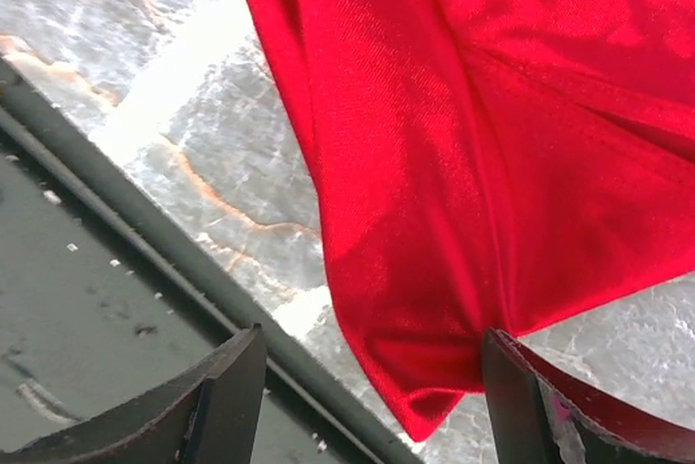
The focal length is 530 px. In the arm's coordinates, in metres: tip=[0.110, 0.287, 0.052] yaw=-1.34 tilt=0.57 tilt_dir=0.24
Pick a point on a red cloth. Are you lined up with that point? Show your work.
Red cloth: pixel (544, 132)
Spot straight below the gripper: (373, 304)
Gap right in the picture ≈ 0.055 m
Gap up in the picture ≈ 0.057 m
Picture right, in the arm's axes = (cos(yaw), sin(yaw)) = (cos(-1.34), sin(-1.34)) = (0.229, -0.973)
Picture up, in the arm's axes = (-sin(yaw), cos(yaw)) = (0.973, 0.229)
Move = gap right × picture right + gap up × picture up = 0.055 × (0.229, -0.973) + 0.057 × (0.973, 0.229) = (0.068, -0.040) m
New position = tip + move = (0.110, 0.287) + (0.068, -0.040) = (0.178, 0.247) m
Length of the move = √(0.068² + (-0.040)²) = 0.079 m
Lined up (within 0.02 m)? 0.079 ≥ 0.02, so no
